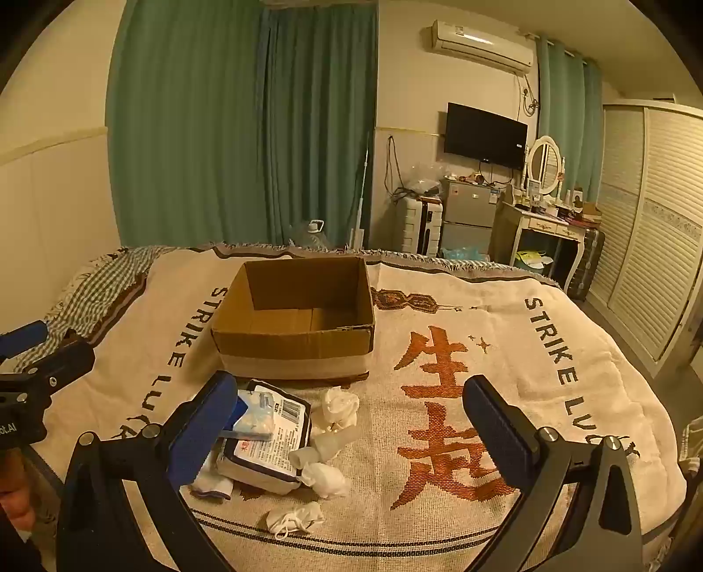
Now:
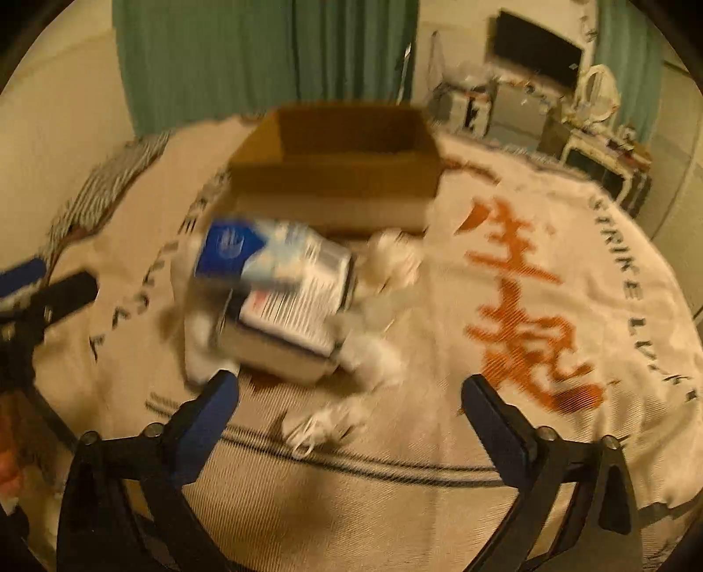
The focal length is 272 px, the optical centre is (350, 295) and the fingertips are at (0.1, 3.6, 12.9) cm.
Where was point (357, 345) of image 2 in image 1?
[312, 470]
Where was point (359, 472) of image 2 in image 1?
[322, 549]
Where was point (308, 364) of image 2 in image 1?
[280, 483]
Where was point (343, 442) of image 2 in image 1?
[309, 530]
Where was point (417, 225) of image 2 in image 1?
[359, 373]
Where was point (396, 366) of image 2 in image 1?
[341, 482]
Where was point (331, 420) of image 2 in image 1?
[299, 517]
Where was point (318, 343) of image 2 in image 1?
[286, 469]
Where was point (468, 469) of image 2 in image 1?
[399, 545]
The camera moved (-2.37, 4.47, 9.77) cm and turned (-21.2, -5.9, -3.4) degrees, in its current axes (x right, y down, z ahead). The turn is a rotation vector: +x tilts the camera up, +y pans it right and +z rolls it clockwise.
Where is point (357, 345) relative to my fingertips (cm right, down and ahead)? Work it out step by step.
Match in image 1: (312, 470)
Lens distortion: too large to triangulate
Estimated depth ≈ 17.3 cm
Right of the camera = (x - centre x) × depth / focal length = (357 - 350) × 17.3 / 272 = 0.4 cm
Down from the camera = (y - centre y) × depth / focal length = (345 - 295) × 17.3 / 272 = 3.2 cm
Offset = (right, down, depth) - fingertips = (0.4, 3.2, 17.3) - (0.1, 3.6, 12.9) = (0.3, -0.4, 4.4) cm
Between the fingers? no
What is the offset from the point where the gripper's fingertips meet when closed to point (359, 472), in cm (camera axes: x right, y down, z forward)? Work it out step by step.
Match in image 1: (322, 549)
Lens distortion: too large to triangulate
Estimated depth ≈ 15.6 cm
Right of the camera ≈ 0.6 cm
Down from the camera ≈ 12.0 cm
Offset = (right, down, depth) - fingertips = (0.6, 12.0, 15.6) - (0.1, 3.6, 12.9) = (0.5, 8.4, 2.7) cm
Between the fingers? no
